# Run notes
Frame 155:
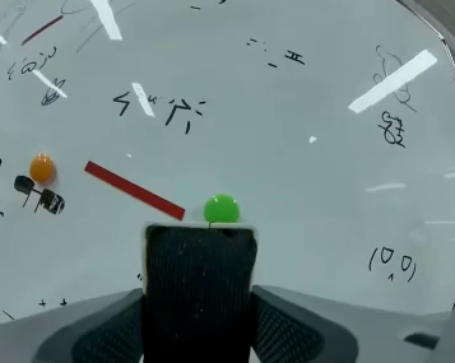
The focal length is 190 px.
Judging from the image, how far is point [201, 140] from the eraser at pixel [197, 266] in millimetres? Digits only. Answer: 122
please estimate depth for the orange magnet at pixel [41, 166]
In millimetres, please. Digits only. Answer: 139
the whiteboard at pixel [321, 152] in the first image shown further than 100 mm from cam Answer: yes
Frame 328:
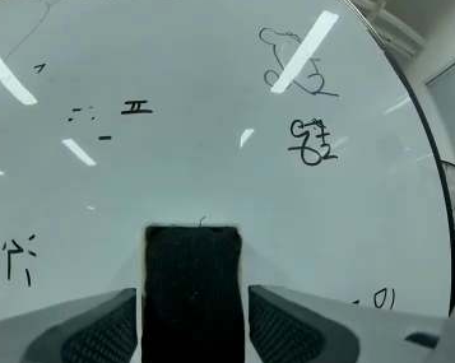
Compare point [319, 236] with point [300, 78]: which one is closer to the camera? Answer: point [319, 236]
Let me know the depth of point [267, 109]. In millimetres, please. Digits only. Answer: 163
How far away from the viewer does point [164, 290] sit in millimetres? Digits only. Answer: 69
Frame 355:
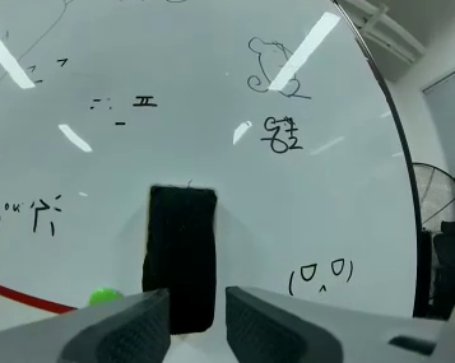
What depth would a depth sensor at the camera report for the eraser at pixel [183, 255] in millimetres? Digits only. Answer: 123
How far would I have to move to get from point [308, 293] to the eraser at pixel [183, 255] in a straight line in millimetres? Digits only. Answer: 147
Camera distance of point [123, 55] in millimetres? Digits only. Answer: 181
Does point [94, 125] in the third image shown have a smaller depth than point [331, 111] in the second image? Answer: yes
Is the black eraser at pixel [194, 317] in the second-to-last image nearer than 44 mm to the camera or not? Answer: no
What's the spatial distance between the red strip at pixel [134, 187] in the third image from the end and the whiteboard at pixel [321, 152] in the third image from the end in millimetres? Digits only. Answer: 182
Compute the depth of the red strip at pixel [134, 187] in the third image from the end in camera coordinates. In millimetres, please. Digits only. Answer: 158
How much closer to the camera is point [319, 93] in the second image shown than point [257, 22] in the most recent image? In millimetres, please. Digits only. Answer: 69
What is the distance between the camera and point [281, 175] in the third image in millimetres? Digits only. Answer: 201
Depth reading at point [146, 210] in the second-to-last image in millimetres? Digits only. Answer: 116
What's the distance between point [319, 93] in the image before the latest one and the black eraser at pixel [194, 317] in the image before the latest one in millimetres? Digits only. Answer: 220
